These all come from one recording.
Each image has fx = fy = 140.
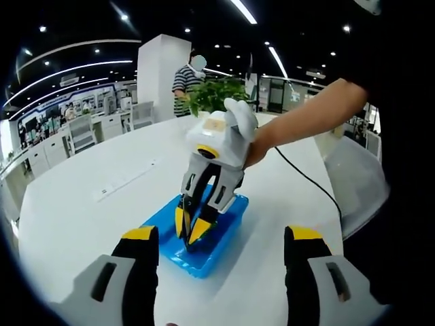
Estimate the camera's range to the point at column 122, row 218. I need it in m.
0.24

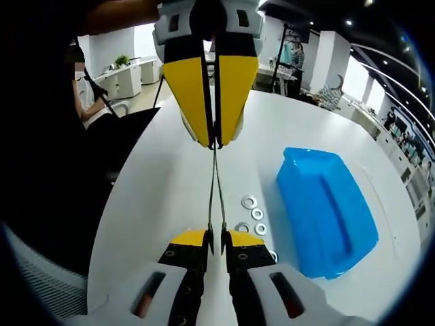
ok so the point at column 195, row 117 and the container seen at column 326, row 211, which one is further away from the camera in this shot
container seen at column 326, row 211

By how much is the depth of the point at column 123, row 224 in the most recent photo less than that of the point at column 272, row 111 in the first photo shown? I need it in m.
5.28

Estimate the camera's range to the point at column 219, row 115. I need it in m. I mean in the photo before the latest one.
0.16

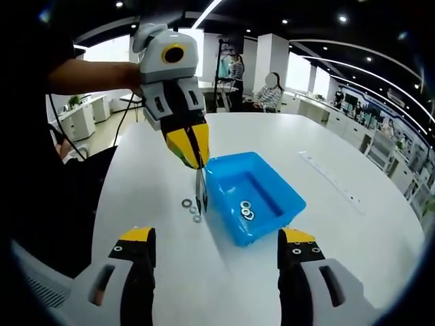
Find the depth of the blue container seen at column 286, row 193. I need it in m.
0.23

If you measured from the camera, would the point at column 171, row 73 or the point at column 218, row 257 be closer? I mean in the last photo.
point at column 171, row 73

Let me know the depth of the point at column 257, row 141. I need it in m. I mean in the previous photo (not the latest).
0.27

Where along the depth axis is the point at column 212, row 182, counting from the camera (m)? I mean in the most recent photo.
0.25

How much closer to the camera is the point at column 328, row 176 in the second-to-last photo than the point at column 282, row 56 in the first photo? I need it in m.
3.17

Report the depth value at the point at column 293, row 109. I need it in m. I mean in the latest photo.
2.68

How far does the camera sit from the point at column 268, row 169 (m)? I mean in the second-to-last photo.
0.22

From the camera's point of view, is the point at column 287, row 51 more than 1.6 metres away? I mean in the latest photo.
yep

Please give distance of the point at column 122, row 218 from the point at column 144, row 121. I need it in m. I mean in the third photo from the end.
2.48

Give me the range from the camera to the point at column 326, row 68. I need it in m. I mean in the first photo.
3.13

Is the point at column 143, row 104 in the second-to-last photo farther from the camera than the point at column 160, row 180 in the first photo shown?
yep

